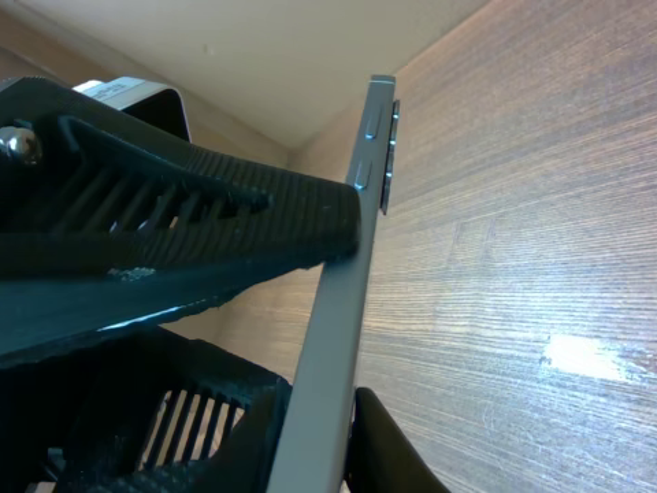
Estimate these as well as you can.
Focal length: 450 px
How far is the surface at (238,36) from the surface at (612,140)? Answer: About 58.5 centimetres.
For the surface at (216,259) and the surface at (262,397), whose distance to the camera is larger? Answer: The surface at (262,397).
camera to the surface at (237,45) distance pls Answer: About 71.5 centimetres.
